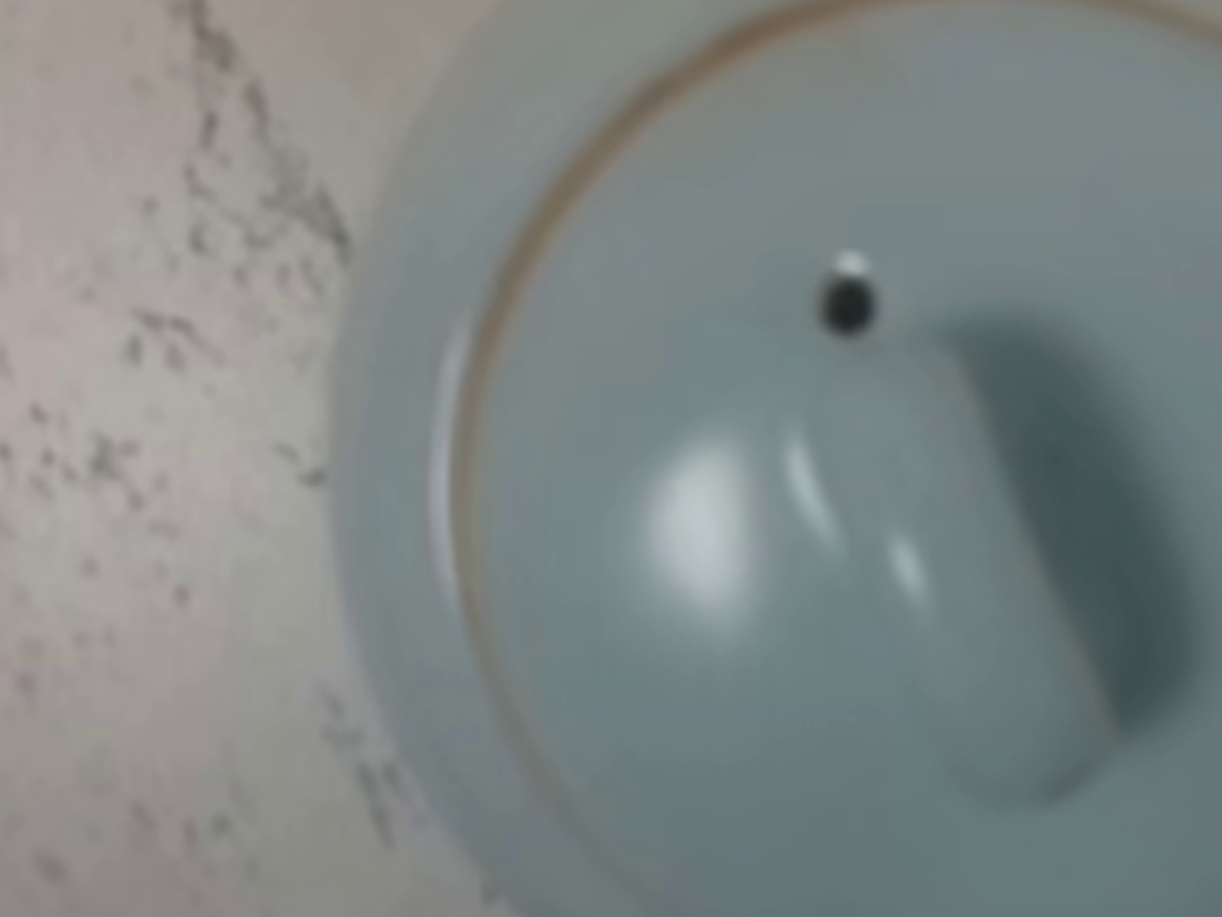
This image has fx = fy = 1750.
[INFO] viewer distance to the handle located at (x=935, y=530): 7.3 cm
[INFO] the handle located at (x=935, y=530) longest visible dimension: 2.1 cm
